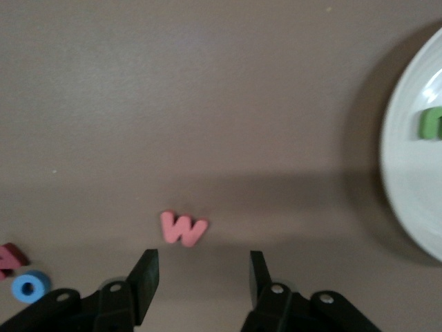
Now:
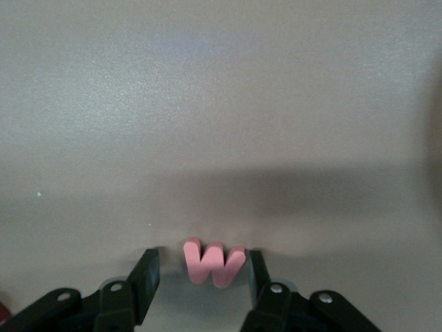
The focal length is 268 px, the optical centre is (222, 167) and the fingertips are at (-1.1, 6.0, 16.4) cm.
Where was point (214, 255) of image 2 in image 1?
[184, 223]
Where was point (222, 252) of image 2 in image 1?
[190, 220]
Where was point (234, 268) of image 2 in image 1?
[198, 232]
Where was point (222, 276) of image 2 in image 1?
[189, 238]
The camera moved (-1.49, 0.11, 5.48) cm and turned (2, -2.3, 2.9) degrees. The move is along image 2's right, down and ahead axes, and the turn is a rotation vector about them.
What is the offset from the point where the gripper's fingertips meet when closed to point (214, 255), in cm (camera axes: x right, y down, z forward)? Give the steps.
Match in image 1: (184, 223)
Lens distortion: small
With the camera's turn undone = (184, 223) rotated by (-2, 2.3, -2.9) degrees = (198, 234)
Shift in y = 234 - 255 = -21 px
Pixels from centre = 234 - 167 = 67 px
Depth = (focal length · move down - pixels from centre · move ahead) / shift = (268 · 0.11 - 67 · 5.48) / (-21) = (29.48 - 367.16) / (-21) = -337.68 / (-21) = 16.1 cm
Right of the camera = (x - centre x) · depth / focal length = (214 - 222) · 16.1 / 268 = -0.5 cm
Down from the camera = (y - centre y) · depth / focal length = (255 - 167) · 16.1 / 268 = 5.3 cm
Offset = (right, down, depth) - fingertips = (-0.5, 5.3, 16.1) - (-1.1, 6.0, 16.4) = (0.6, -0.7, -0.3) cm
Between the fingers? yes
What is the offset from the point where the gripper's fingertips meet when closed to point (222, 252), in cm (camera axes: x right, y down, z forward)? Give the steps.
Match in image 1: (190, 220)
Lens distortion: small
With the camera's turn undone = (190, 220) rotated by (-2, 2.3, -2.9) degrees = (204, 231)
Shift in y = 231 - 252 = -21 px
Pixels from centre = 231 - 167 = 64 px
Depth = (focal length · move down - pixels from centre · move ahead) / shift = (268 · 0.11 - 64 · 5.48) / (-21) = (29.48 - 350.72) / (-21) = -321.24 / (-21) = 15.3 cm
Right of the camera = (x - centre x) · depth / focal length = (222 - 222) · 15.3 / 268 = 0.0 cm
Down from the camera = (y - centre y) · depth / focal length = (252 - 167) · 15.3 / 268 = 4.9 cm
Offset = (right, down, depth) - fingertips = (0.0, 4.9, 15.3) - (-1.1, 6.0, 16.4) = (1.1, -1.1, -1.1) cm
Between the fingers? maybe
